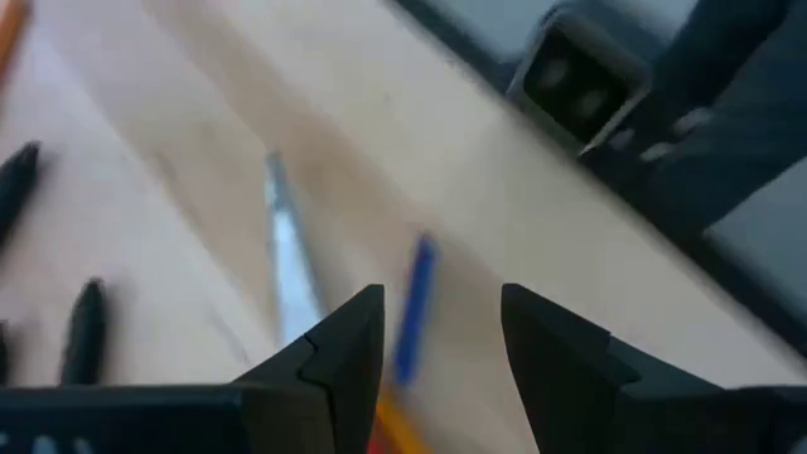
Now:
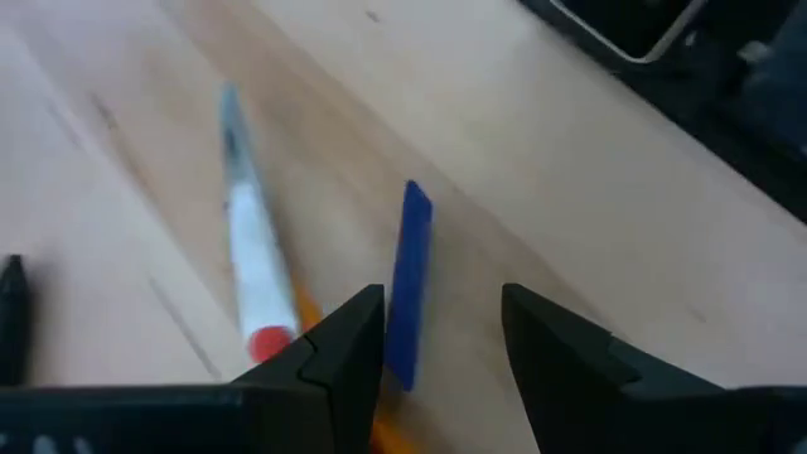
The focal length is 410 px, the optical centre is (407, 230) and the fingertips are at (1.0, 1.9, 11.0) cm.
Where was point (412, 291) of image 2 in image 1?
[418, 313]
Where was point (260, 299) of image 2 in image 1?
[298, 317]
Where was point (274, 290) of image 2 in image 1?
[310, 310]
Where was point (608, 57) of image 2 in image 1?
[565, 139]
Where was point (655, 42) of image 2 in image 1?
[596, 134]
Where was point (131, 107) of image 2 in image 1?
[188, 160]
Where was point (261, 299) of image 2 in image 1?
[299, 317]
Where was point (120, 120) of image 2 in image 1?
[178, 170]
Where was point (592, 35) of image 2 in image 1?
[553, 123]
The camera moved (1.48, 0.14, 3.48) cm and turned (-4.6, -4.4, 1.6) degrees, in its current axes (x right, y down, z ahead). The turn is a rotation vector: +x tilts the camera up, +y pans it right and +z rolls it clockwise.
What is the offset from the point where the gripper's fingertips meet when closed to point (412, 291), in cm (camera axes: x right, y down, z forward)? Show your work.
In image 1: (418, 313)
Lens distortion: small
With the camera's turn undone = (418, 313) rotated by (4.6, 4.4, -1.6) degrees = (451, 279)
Parallax in x = 451 - 412 = 39 px
Pixels from centre = 451 - 407 = 44 px
Depth = (focal length * move right - pixels from centre * move ahead) / parallax = (410 * 1.48 - 44 * 3.48) / 39 = (606.8 - 153.12) / 39 = 453.68 / 39 = 11.6 cm
Right of the camera = (x - centre x) * depth / focal length = (412 - 407) * 11.6 / 410 = 0.1 cm
Down from the camera = (y - centre y) * depth / focal length = (291 - 230) * 11.6 / 410 = 1.7 cm
From the fingertips = (right, down, depth) - fingertips = (0.1, 1.7, 11.6) - (1.0, 1.9, 11.0) = (-0.9, -0.2, 0.6) cm
If I closed now, would that point be between the fingertips? maybe
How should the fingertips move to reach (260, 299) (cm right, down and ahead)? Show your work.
In image 1: (298, 317)
Lens distortion: small
With the camera's turn undone = (298, 317) rotated by (4.6, 4.4, -1.6) degrees = (334, 284)
Parallax in x = 334 - 260 = 74 px
Pixels from centre = 334 - 407 = -73 px
Depth = (focal length * move right - pixels from centre * move ahead) / parallax = (410 * 1.48 - (-73) * 3.48) / 74 = (606.8 - (-254.04)) / 74 = 860.84 / 74 = 11.6 cm
Right of the camera = (x - centre x) * depth / focal length = (260 - 407) * 11.6 / 410 = -4.2 cm
Down from the camera = (y - centre y) * depth / focal length = (299 - 230) * 11.6 / 410 = 2.0 cm
From the fingertips = (right, down, depth) - fingertips = (-4.2, 2.0, 11.6) - (1.0, 1.9, 11.0) = (-5.2, 0.1, 0.6) cm
If I closed now, would that point be between the fingertips? no
